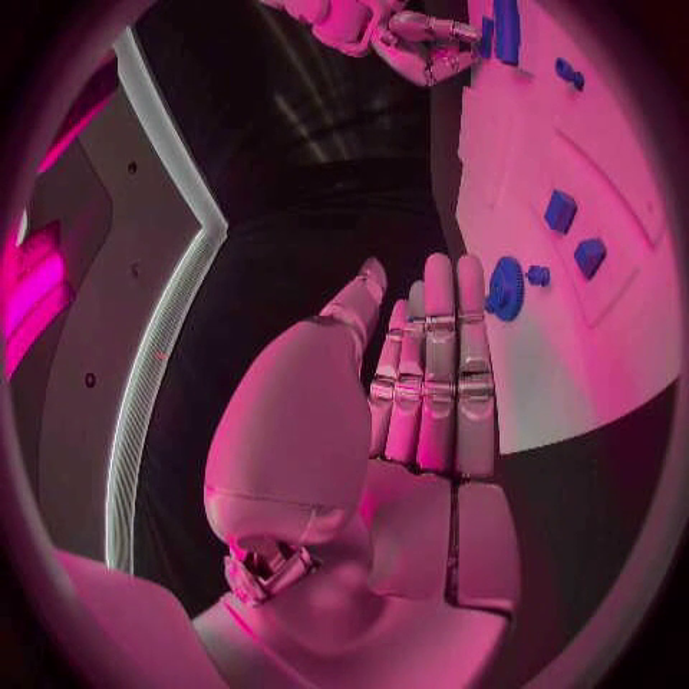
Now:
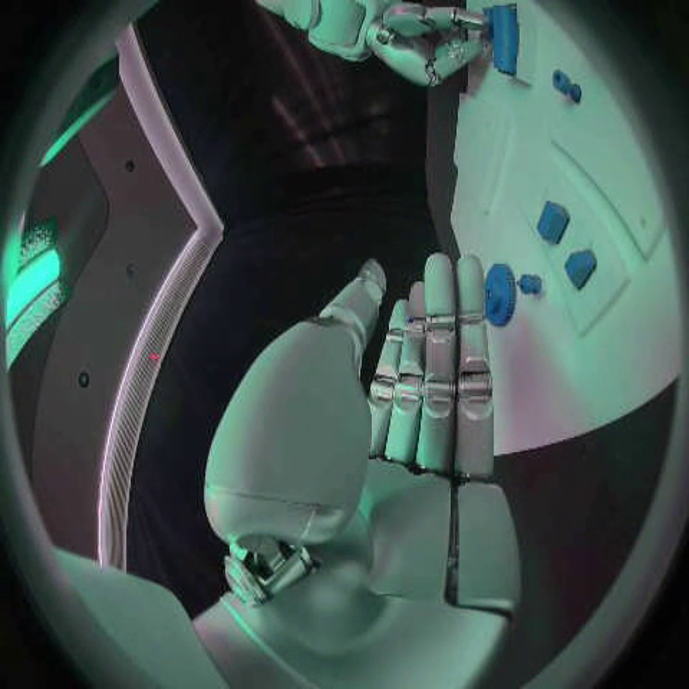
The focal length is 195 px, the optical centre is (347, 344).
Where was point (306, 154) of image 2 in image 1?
[308, 150]
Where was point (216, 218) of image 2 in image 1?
[220, 217]
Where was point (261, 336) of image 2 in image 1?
[266, 333]
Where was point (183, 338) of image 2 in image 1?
[188, 336]
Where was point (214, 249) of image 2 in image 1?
[218, 247]
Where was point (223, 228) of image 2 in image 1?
[227, 227]
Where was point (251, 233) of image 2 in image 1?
[255, 230]
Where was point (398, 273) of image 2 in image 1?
[399, 272]
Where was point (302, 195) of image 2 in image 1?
[305, 192]
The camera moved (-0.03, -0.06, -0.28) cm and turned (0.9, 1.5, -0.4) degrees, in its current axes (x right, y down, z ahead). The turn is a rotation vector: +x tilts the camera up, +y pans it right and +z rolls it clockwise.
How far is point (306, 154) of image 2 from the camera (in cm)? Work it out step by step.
Match in image 1: (308, 150)
Lens distortion: too large to triangulate
Depth ≈ 85.2 cm
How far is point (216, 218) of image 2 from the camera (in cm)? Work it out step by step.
Match in image 1: (220, 217)
Lens distortion: too large to triangulate
Depth ≈ 126.3 cm
